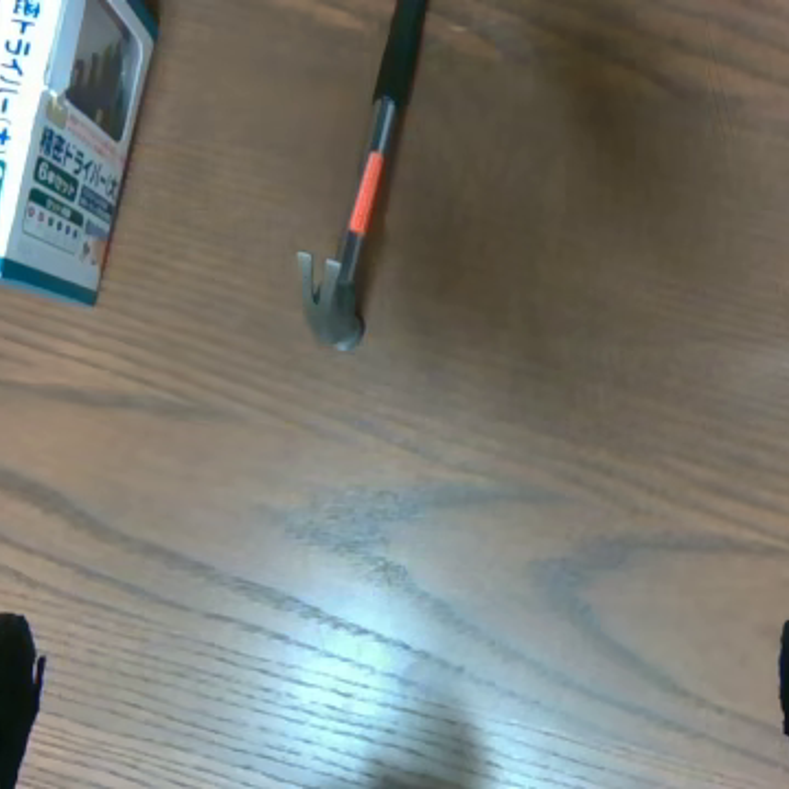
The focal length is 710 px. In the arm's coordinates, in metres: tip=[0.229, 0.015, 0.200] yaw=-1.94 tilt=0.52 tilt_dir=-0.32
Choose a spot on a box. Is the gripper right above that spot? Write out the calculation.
Box: pixel (33, 215)
Where the gripper would land: (438, 504)
Error right in the picture: about -0.145 m
Error up in the picture: about 0.106 m
Picture right, in the arm's axes = (cos(yaw), sin(yaw)) = (cos(-1.94), sin(-1.94)) = (-0.361, -0.933)
Picture up, in the arm's axes = (-sin(yaw), cos(yaw)) = (0.933, -0.361)
Move = error right * picture right + error up * picture up = -0.145 * (-0.361, -0.933) + 0.106 * (0.933, -0.361) = (0.151, 0.097) m
Goal = tip + move = (0.229, 0.015) + (0.151, 0.097) = (0.380, 0.112) m
Distance to move = sqrt(0.151^2 + 0.097^2) = 0.179 m
Lined up (within 0.02 m)? 0.179 >= 0.02, so no
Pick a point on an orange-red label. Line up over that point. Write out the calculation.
Orange-red label: pixel (360, 222)
Where the gripper would land: (438, 504)
Error right in the picture: about -0.032 m
Error up in the picture: about 0.112 m
Picture right, in the arm's axes = (cos(yaw), sin(yaw)) = (cos(-1.94), sin(-1.94)) = (-0.361, -0.933)
Picture up, in the arm's axes = (-sin(yaw), cos(yaw)) = (0.933, -0.361)
Move = error right * picture right + error up * picture up = -0.032 * (-0.361, -0.933) + 0.112 * (0.933, -0.361) = (0.116, -0.011) m
Goal = tip + move = (0.229, 0.015) + (0.116, -0.011) = (0.345, 0.004) m
Distance to move = sqrt(0.116^2 + (-0.011)^2) = 0.117 m
Already lined up (within 0.02 m)? 0.117 >= 0.02, so no
